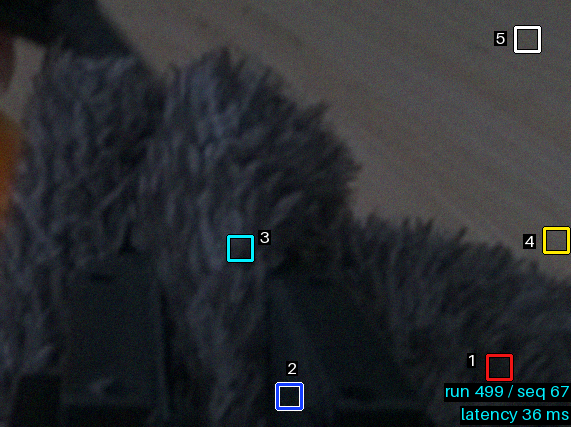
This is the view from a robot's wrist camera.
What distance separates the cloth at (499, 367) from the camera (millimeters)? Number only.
108

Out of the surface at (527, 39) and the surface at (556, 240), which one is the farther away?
surface at (527, 39)

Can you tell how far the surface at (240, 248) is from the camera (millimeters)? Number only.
94

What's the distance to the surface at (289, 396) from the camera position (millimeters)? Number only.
83

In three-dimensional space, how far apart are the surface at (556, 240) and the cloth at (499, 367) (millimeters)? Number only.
213

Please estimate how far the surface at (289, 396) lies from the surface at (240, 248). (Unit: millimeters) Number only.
18

